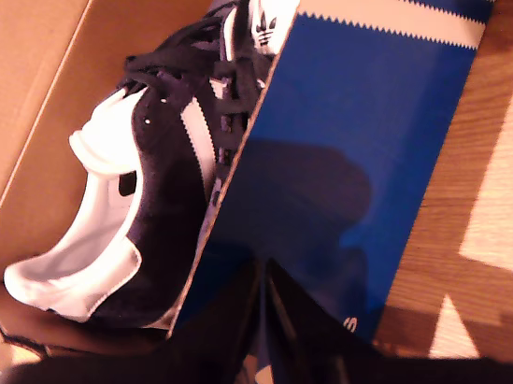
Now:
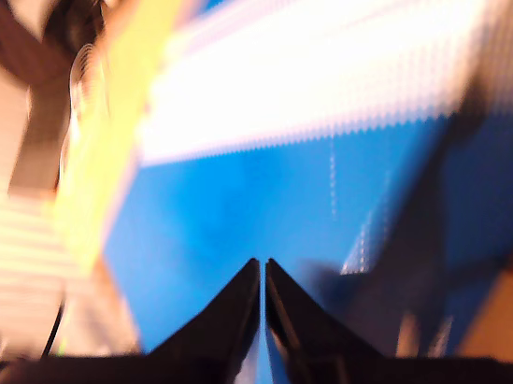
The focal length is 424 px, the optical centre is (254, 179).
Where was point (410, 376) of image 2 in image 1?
on the gripper
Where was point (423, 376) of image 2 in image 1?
on the gripper
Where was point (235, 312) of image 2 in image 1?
on the gripper
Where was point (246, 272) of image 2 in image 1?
on the gripper
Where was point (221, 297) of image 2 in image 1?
on the gripper
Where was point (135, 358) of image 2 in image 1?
on the gripper
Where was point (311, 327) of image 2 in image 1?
on the gripper
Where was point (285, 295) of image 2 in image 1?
on the gripper
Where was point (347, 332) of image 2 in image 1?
on the gripper
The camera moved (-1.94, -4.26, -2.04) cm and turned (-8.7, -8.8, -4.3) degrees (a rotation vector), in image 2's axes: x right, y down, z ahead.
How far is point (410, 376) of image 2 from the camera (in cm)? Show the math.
Match in image 1: it moves with the camera, so can't triangulate
Depth ~ 5.4 cm
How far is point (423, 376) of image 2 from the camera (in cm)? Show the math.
Match in image 1: it moves with the camera, so can't triangulate
Depth ~ 5.4 cm
